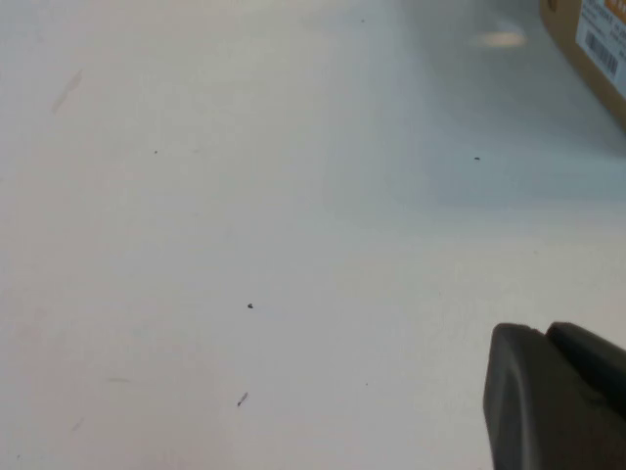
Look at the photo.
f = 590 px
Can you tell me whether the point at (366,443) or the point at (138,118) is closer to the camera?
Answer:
the point at (366,443)
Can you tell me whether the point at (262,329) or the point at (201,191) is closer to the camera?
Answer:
the point at (262,329)
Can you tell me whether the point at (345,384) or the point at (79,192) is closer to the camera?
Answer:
the point at (345,384)
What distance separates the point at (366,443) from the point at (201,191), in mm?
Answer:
187 millimetres
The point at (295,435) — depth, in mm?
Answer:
234 millimetres
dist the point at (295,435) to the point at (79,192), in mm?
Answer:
215 millimetres
